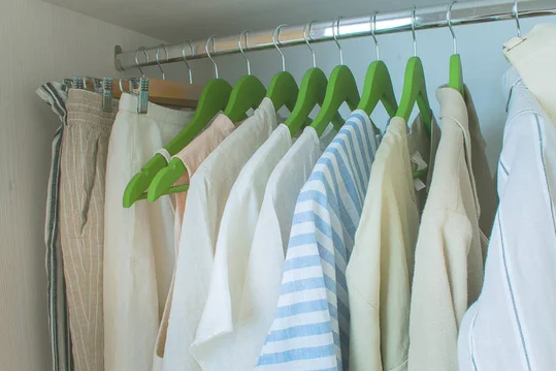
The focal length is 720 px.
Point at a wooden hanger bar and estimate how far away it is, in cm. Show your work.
Pixel: (161, 92)
Opposite edges: (86, 84), (199, 96)
Apparent size = √((199 - 86)² + (96 - 84)²) = 114 px
True size ≈ 18.7 cm
Distance from the camera = focal length · true size / apparent size = 720 · 18.7 / 114 = 118.1 cm
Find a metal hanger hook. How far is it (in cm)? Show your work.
Pixel: (413, 29)
Opposite edges: (413, 7), (415, 56)
Apparent size = √((415 - 413)² + (56 - 7)²) = 49 px
True size ≈ 7.1 cm
Distance from the camera = focal length · true size / apparent size = 720 · 7.1 / 49 = 104.3 cm
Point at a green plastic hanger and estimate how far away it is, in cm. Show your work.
Pixel: (183, 138)
Opposite edges: (125, 207), (222, 81)
Apparent size = √((222 - 125)² + (207 - 81)²) = 159 px
True size ≈ 24.3 cm
Distance from the camera = focal length · true size / apparent size = 720 · 24.3 / 159 = 110.0 cm
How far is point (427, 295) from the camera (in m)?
0.805
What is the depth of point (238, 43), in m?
1.157
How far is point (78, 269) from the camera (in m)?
1.055
